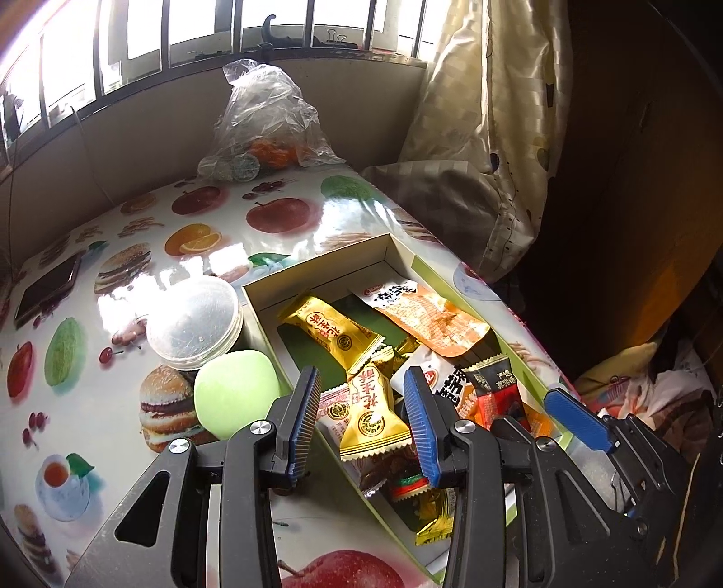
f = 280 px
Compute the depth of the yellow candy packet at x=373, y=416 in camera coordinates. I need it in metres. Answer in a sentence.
Looking through the camera, the yellow candy packet at x=373, y=416 is about 0.142 meters away.

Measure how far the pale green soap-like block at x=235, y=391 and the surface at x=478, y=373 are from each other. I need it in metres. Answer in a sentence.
The actual distance between the pale green soap-like block at x=235, y=391 and the surface at x=478, y=373 is close to 0.146 meters.

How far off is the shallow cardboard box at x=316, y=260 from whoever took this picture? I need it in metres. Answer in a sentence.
In this image, the depth of the shallow cardboard box at x=316, y=260 is roughly 0.231 meters.

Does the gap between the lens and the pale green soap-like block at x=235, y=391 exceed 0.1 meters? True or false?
true

